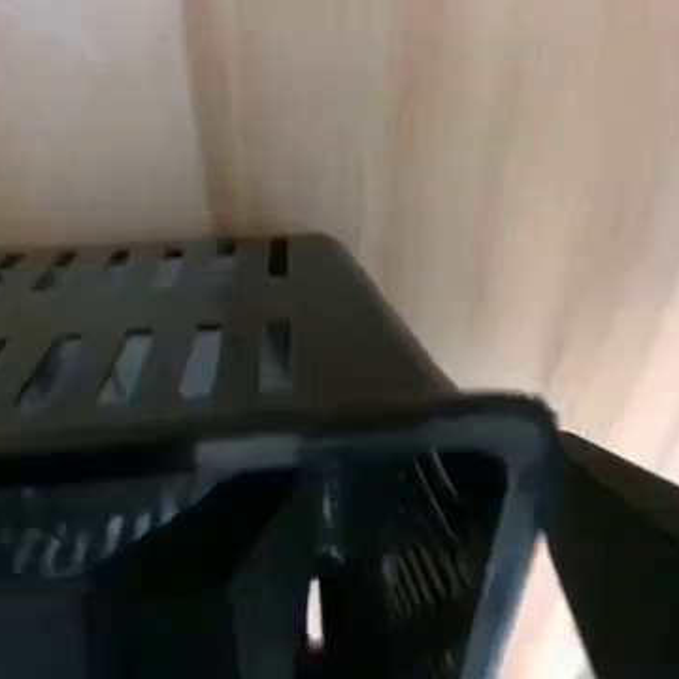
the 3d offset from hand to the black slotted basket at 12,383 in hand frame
left by 50 millimetres / up by 29 millimetres / back by 36 millimetres
